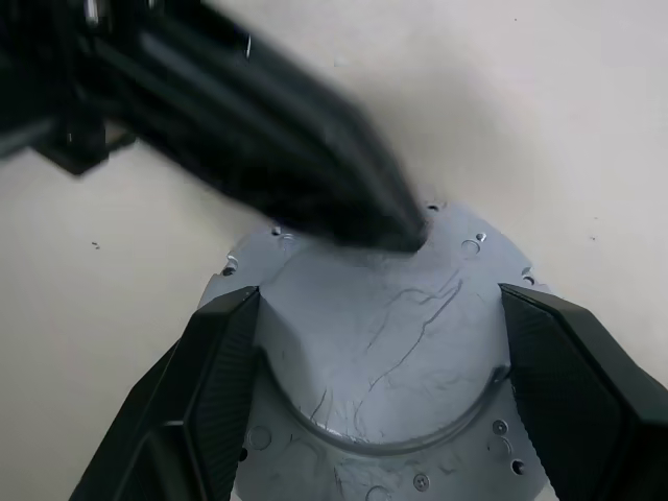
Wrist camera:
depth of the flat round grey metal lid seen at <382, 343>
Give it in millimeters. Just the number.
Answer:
91
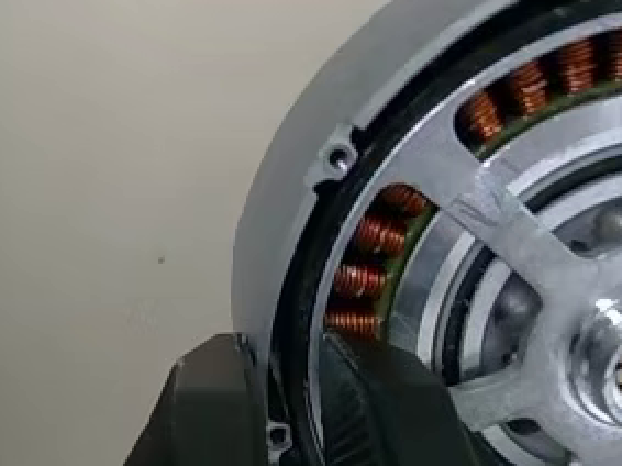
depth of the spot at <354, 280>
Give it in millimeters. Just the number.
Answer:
100
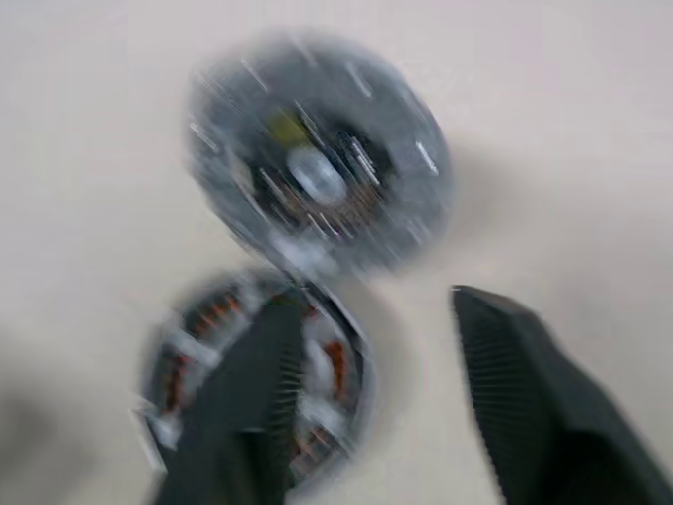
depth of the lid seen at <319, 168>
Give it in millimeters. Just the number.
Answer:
158
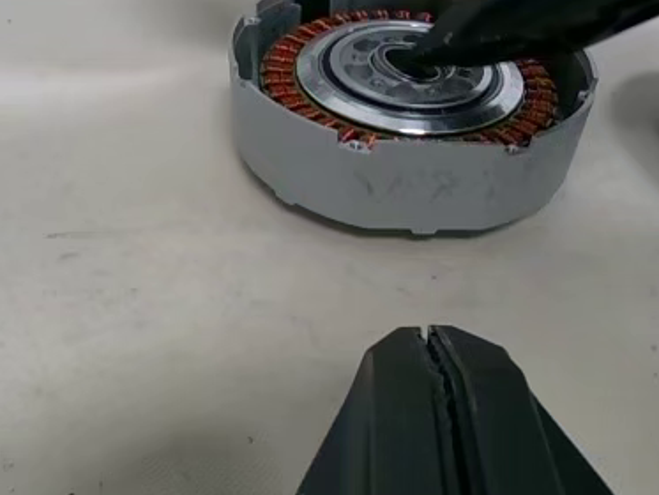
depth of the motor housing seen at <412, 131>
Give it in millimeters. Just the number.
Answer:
163
